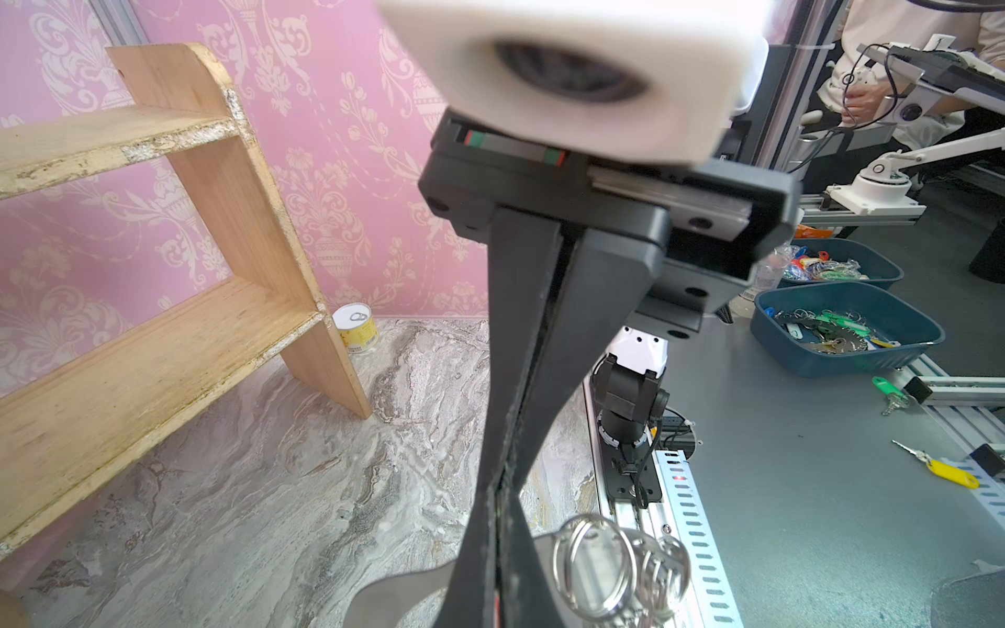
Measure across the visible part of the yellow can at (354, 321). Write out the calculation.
Actual size ≈ 9.4 cm
Opposite edges: (348, 304), (364, 351)
Size in pixels = √((364 - 348)² + (351 - 304)²) = 50 px
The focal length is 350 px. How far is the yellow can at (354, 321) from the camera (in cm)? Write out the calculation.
Distance from the camera = focal length × actual size / size in pixels = 350 × 9.4 / 50 = 65.8 cm
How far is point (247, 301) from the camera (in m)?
0.477
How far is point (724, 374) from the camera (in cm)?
60.5
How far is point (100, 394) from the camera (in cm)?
36.5
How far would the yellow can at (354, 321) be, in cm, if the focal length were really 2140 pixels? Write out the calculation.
Distance from the camera = focal length × actual size / size in pixels = 2140 × 9.4 / 50 = 402.3 cm
